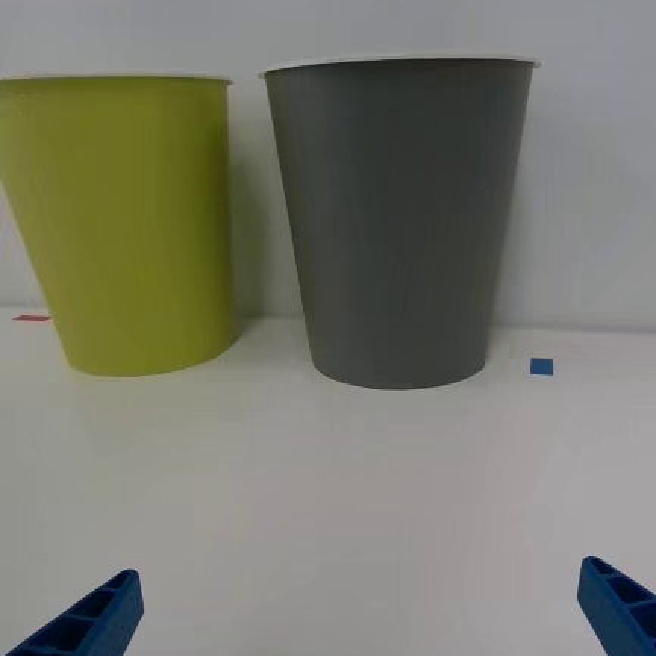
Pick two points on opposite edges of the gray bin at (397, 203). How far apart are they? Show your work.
Physical size ≈ 22.4 cm
Opposite edges: (399, 58), (399, 388)
Size in the image = 388 - 58 = 330 px
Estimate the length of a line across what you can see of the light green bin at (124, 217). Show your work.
Physical size ≈ 22.6 cm
Opposite edges: (114, 76), (118, 374)
Size in the image = √((118 - 114)² + (374 - 76)²) = 298 px
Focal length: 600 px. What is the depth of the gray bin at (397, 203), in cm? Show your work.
Distance = focal length · physical size / size in the image = 600 · 22.4 / 330 = 40.7 cm
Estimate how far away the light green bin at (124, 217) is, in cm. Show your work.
Distance = focal length · physical size / size in the image = 600 · 22.6 / 298 = 45.5 cm
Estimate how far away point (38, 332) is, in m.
0.626
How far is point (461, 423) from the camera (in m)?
0.412
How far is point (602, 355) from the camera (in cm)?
51.8
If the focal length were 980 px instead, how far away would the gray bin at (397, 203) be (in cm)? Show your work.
Distance = focal length · physical size / size in the image = 980 · 22.4 / 330 = 66.5 cm
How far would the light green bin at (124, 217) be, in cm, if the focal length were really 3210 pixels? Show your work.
Distance = focal length · physical size / size in the image = 3210 · 22.6 / 298 = 243.4 cm
